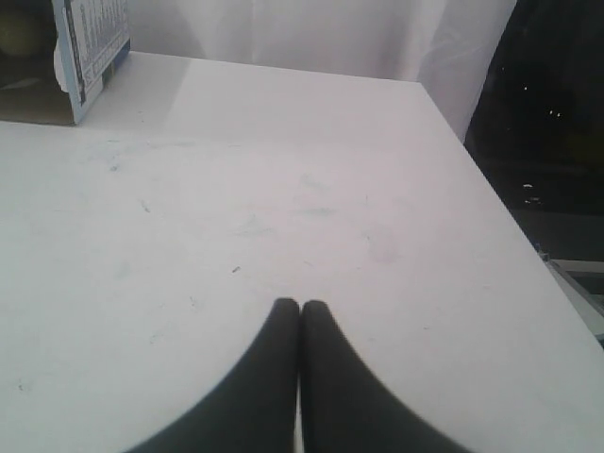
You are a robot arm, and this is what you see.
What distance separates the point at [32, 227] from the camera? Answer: The depth is 34.3 centimetres.
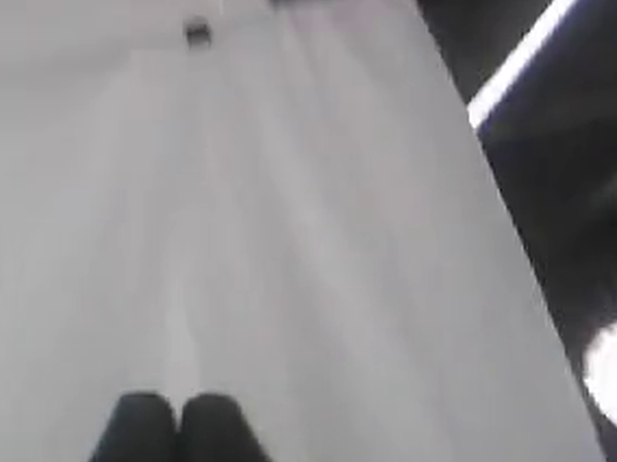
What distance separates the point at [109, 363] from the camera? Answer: The depth is 39.2 centimetres.
